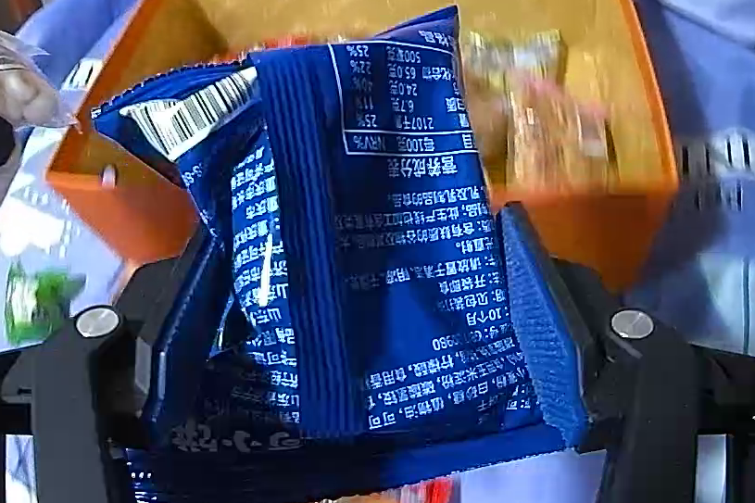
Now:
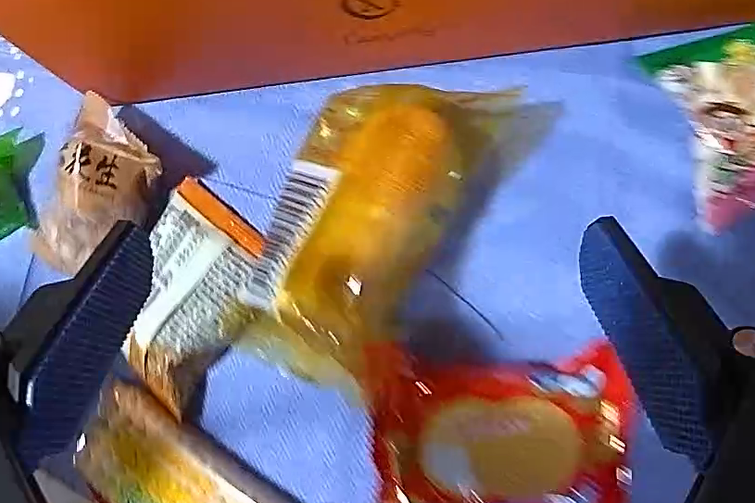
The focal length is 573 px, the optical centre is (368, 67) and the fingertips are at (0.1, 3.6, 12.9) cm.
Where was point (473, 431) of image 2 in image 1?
out of view
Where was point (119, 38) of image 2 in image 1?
[162, 240]
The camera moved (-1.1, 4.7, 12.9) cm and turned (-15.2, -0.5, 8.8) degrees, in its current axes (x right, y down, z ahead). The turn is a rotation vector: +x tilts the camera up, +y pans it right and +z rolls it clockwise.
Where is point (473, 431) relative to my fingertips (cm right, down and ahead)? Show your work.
Match in image 1: out of view, so can't triangulate
Estimated depth: about 13.8 cm
Right of the camera: about 3.0 cm
Down from the camera: about 10.4 cm
Offset = (right, down, depth) - fingertips = (3.0, 10.4, 13.8) - (0.1, 3.6, 12.9) = (2.9, 6.8, 0.9) cm
If I closed now, would that point be between the fingertips? no
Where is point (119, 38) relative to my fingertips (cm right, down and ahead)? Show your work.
Match in image 1: (162, 240)
Lens distortion: significant, but it mostly cancels in the depth
Without the rotation = (162, 240) rotated by (15.2, 0.5, -8.8) degrees = (194, 110)
Shift in x = 194 - 119 = 75 px
Pixels from centre = 194 - 368 = -174 px
Depth = (focal length * move right - pixels from centre * move ahead) / shift = (573 * (-1.1) - (-174) * 12.9) / 75 = (-630.3 - (-2244.6)) / 75 = 1614.3 / 75 = 21.5 cm
Right of the camera: about -10.0 cm
Down from the camera: about -1.2 cm
Offset = (right, down, depth) - fingertips = (-10.0, -1.2, 21.5) - (0.1, 3.6, 12.9) = (-10.1, -4.8, 8.6) cm
If I closed now, would that point be between the fingertips? no
